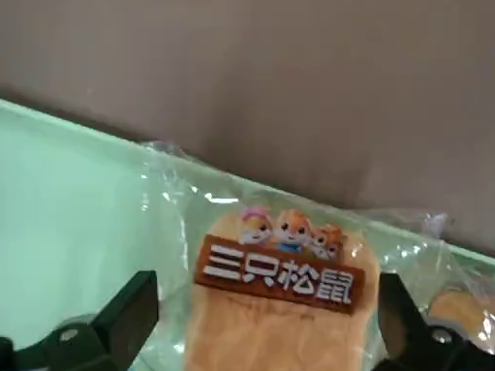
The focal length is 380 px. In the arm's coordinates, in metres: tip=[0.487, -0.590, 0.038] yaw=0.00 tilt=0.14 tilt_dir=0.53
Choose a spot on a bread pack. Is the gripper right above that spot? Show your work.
Bread pack: pixel (280, 326)
Spot straight below the gripper: (270, 278)
Offset right in the picture ~ 0.003 m
Offset up in the picture ~ -0.017 m
Picture right, in the arm's axes = (cos(yaw), sin(yaw)) = (cos(0.00), sin(0.00)) = (1.000, 0.000)
Picture up, in the arm's axes = (-sin(yaw), cos(yaw)) = (0.000, 1.000)
Move = offset right * picture right + offset up * picture up = 0.003 * (1.000, 0.000) + (-0.017) * (0.000, 1.000) = (0.003, -0.017) m
Target = tip + move = (0.487, -0.590) + (0.003, -0.017) = (0.490, -0.607) m
Distance to move = sqrt(0.003**2 + (-0.017)**2) = 0.017 m
Lined up (within 0.02 m)? 0.017 < 0.02, so yes
